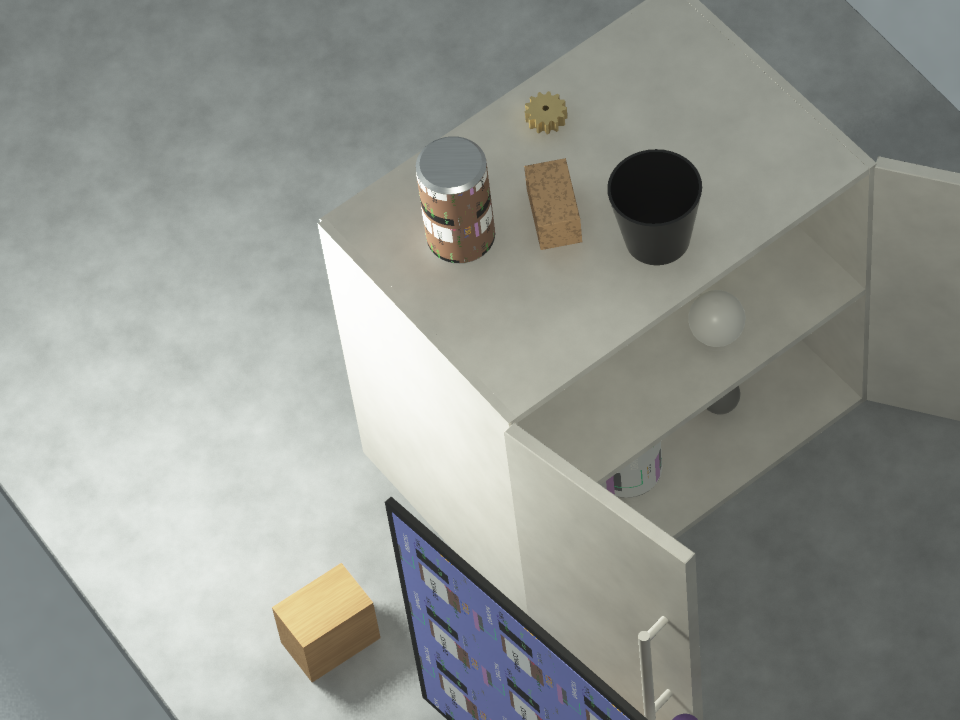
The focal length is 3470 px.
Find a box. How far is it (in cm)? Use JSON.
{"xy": [553, 204], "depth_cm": 328.5}
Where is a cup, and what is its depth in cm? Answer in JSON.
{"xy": [655, 204], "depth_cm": 330.8}
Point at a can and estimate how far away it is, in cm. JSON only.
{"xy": [455, 199], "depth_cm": 321.2}
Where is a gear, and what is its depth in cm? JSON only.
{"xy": [546, 112], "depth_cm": 337.6}
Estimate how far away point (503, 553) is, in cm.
347.2
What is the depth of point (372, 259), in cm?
331.5
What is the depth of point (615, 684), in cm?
345.3
